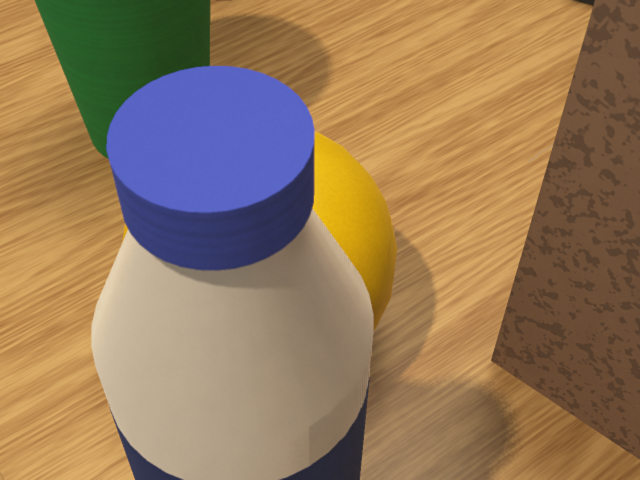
the point at (x=353, y=200) range from camera (cm):
24.6
the point at (x=485, y=418) range from camera (cm):
27.9
the bottle @ (x=229, y=290) range from camera (cm):
13.9
the point at (x=247, y=281) range from camera (cm):
13.9
the point at (x=322, y=184) range from camera (cm):
24.3
the point at (x=275, y=101) range from camera (cm):
13.7
